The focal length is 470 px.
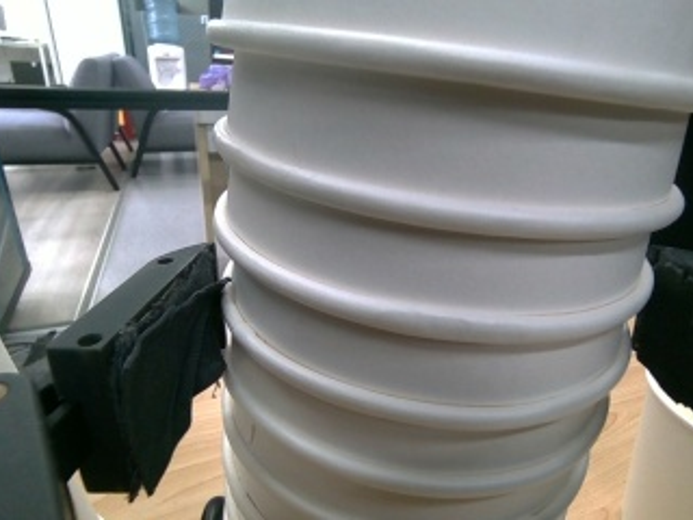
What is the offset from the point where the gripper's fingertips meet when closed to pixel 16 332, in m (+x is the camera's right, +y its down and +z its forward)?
(-1.085, 0.228, 1.484)

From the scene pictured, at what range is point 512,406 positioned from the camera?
60mm

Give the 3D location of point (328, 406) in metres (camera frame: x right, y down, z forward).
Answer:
(-0.002, 0.020, 0.064)

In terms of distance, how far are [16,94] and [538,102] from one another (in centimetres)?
110.9

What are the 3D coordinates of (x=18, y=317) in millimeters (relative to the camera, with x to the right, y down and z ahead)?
(-1120, 197, 1686)

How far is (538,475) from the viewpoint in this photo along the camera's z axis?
0.217 feet

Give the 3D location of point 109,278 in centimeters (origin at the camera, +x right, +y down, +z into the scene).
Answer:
(-95.3, 7.4, 196.6)

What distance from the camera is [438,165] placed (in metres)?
0.049

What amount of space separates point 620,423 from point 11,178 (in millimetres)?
3739

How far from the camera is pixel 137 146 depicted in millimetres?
3420

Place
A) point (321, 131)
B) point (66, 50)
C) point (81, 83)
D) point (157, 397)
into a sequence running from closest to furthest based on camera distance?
point (321, 131) → point (157, 397) → point (81, 83) → point (66, 50)

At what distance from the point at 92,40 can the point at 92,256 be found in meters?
2.954

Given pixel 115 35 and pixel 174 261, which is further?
pixel 115 35

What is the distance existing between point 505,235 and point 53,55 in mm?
5014

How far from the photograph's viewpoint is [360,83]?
4.9 cm

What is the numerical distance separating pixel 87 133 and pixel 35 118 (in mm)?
265

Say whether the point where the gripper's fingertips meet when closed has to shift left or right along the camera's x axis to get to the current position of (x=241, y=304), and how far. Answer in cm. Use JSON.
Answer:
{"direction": "left", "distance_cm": 3.4}

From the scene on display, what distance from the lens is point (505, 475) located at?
0.211 ft

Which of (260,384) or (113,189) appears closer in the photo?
(260,384)

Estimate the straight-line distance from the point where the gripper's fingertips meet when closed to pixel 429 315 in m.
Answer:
0.060

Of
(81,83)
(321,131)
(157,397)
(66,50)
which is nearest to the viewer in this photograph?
(321,131)

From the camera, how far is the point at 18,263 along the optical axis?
1738 mm

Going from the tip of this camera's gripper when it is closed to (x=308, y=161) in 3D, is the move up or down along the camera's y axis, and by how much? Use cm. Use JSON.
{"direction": "up", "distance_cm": 1.9}

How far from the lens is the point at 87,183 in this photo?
3185mm

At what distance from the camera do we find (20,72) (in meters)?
4.060

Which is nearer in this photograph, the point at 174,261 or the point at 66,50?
the point at 174,261

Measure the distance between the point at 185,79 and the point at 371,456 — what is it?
4.712 meters
